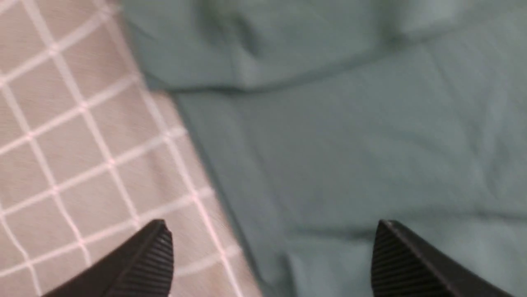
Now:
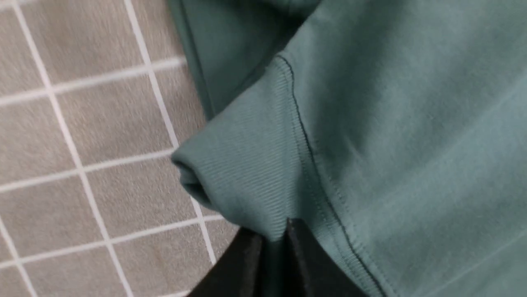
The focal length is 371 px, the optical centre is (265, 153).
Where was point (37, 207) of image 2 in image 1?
out of view
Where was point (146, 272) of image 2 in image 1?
out of view
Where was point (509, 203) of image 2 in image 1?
out of view
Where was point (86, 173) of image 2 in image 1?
out of view
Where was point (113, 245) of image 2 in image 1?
out of view
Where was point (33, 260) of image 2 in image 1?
out of view
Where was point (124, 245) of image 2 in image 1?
out of view
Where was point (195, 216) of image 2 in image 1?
out of view
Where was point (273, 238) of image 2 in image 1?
moved
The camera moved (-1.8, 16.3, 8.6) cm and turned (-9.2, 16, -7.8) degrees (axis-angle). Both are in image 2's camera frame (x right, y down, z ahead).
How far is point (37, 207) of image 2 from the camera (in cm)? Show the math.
Same point in image 1: out of view, so can't triangulate
Estimated depth: about 18.2 cm
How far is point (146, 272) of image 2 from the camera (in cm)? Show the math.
Same point in image 1: out of view, so can't triangulate
Estimated depth: about 19.3 cm
